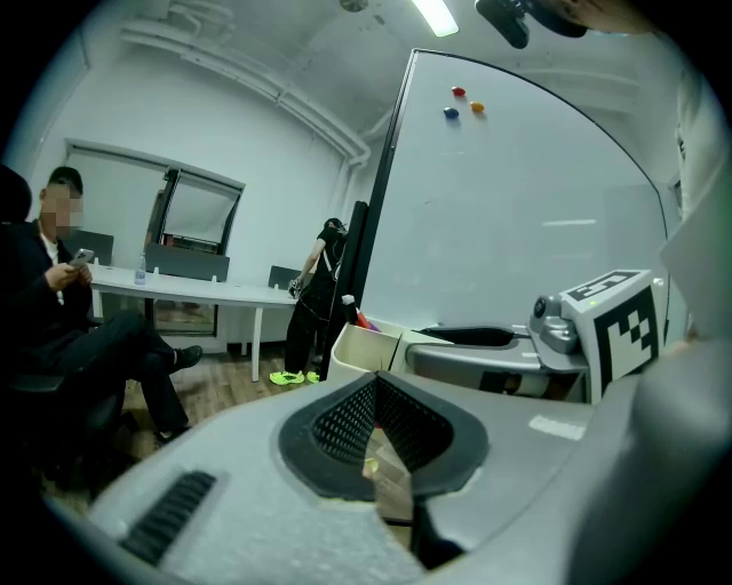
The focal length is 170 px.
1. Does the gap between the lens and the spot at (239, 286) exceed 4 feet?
yes
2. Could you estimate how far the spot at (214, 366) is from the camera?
4.0 feet
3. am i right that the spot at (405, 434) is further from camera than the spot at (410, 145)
no
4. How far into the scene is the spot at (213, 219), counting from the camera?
4.6 feet
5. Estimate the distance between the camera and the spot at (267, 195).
5.2 feet
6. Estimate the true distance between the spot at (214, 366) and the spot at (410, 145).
6.7 feet
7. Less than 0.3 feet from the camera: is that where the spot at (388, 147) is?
no
